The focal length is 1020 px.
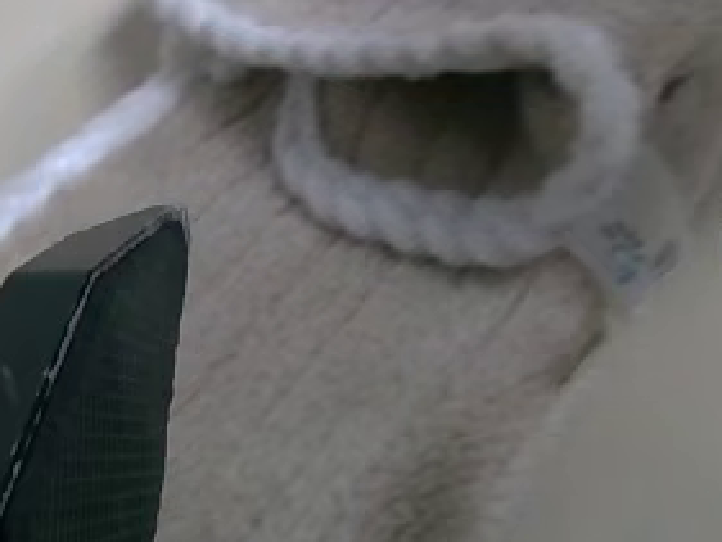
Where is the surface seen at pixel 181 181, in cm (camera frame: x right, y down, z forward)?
(-3.3, -1.7, 18.9)

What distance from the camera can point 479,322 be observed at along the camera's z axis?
0.532ft

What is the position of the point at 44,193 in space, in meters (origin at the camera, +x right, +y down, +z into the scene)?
(-0.059, -0.015, 0.191)

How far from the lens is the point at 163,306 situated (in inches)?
3.83

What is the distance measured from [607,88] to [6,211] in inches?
4.39

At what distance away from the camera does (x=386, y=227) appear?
0.566ft

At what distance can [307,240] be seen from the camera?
0.576ft

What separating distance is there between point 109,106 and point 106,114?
11 mm

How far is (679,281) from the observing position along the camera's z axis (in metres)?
0.164

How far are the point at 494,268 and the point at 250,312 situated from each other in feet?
0.132

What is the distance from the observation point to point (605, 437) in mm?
149

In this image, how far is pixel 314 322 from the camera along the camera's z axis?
0.542 ft

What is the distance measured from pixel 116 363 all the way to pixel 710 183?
126 millimetres

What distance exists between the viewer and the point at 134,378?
0.087 metres

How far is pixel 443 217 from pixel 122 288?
0.092m

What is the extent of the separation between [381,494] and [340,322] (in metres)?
0.030

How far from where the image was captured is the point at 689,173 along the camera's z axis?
175mm

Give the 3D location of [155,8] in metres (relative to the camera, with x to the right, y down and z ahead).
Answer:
(-0.042, -0.054, 0.204)
